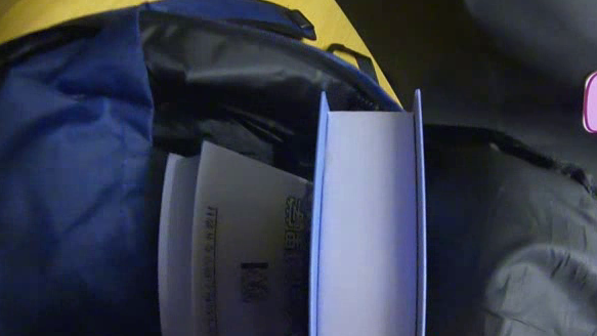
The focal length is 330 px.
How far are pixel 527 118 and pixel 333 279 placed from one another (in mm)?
558

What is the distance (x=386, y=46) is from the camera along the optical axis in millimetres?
477

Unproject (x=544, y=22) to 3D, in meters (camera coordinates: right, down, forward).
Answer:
(0.316, -0.254, 0.313)

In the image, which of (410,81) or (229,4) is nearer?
(229,4)

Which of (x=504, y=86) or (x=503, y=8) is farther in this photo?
(x=504, y=86)

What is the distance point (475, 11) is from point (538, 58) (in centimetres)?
13.1

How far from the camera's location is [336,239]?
0.112 metres

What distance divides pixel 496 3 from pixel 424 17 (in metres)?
0.107

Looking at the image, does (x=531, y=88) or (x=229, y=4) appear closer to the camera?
(x=229, y=4)

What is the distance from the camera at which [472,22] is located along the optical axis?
37.0cm

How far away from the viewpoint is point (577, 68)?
0.343 meters

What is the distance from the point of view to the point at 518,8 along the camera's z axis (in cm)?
31.7

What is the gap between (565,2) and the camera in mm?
271

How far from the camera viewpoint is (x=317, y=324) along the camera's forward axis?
0.098 m

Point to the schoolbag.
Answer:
(56, 219)

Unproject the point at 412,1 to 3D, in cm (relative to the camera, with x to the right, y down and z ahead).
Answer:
(13.9, -27.2, 38.0)

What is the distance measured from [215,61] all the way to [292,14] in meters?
0.162

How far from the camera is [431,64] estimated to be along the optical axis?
18.54 inches
